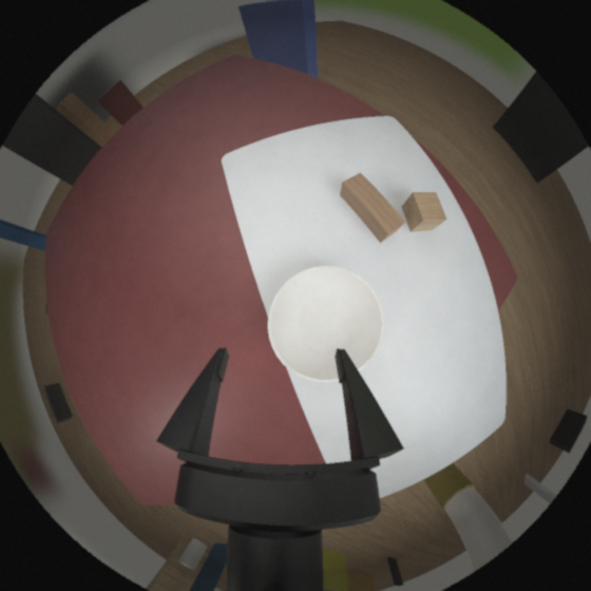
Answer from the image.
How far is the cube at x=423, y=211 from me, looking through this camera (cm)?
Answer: About 22 cm from the camera.
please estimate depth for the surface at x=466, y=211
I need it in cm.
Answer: I'd estimate 25 cm.
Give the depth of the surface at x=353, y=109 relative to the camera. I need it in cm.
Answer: The surface at x=353, y=109 sits about 29 cm away.
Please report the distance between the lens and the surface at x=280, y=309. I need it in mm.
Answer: Looks like 242 mm.
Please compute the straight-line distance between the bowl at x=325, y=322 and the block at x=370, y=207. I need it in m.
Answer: Around 0.16 m, point to point.
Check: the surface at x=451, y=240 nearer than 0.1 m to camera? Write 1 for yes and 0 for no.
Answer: 0
